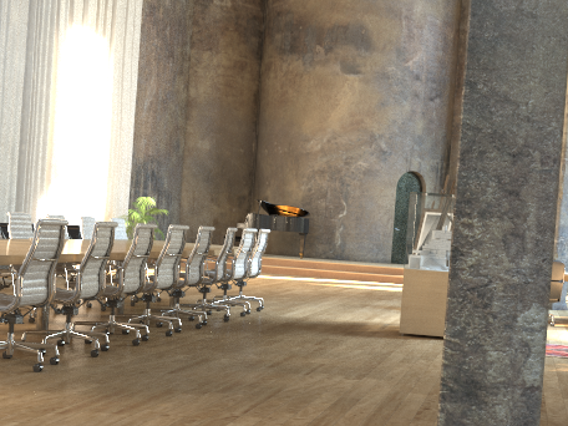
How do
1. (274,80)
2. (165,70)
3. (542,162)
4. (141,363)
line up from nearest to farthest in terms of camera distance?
(542,162) → (141,363) → (165,70) → (274,80)

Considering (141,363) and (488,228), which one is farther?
(141,363)

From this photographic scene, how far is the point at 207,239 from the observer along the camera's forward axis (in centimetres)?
1120

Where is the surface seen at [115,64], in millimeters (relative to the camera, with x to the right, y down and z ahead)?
(-3352, -2954, 22259)

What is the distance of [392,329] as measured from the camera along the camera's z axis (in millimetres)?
12313

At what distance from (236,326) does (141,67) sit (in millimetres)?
13740

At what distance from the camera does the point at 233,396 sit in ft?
22.4

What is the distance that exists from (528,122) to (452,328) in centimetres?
96

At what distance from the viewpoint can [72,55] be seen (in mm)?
20262

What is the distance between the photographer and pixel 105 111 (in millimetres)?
21914

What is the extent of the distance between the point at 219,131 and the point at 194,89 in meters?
1.21

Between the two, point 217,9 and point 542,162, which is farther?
point 217,9

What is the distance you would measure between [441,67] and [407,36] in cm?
127

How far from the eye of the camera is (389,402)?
6974mm

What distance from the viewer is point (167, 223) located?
26525 millimetres

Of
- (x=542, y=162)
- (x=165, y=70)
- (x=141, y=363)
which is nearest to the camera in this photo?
(x=542, y=162)

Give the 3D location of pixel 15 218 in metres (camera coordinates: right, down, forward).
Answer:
(-2.71, 0.06, 11.26)

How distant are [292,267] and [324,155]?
11.3 ft

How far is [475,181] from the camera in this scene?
4784mm

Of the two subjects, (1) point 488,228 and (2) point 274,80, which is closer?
(1) point 488,228

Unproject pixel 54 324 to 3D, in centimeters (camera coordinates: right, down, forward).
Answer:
(-216, 106, 1042)

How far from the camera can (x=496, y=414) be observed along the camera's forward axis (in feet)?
15.5

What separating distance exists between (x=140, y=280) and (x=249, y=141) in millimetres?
19038
